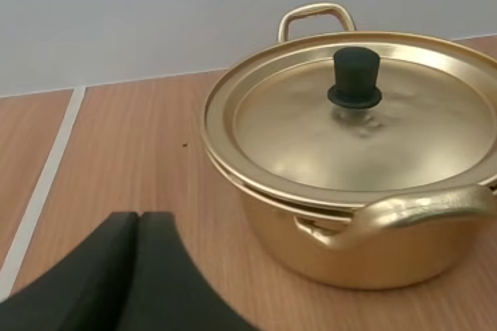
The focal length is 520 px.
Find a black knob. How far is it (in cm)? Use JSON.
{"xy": [354, 91], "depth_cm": 26.4}
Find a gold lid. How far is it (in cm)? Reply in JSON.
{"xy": [456, 119], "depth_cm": 25.3}
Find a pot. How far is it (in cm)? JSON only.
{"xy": [369, 179], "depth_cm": 22.6}
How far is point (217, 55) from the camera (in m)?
0.487
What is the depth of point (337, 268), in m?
0.243
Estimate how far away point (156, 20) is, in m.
0.469
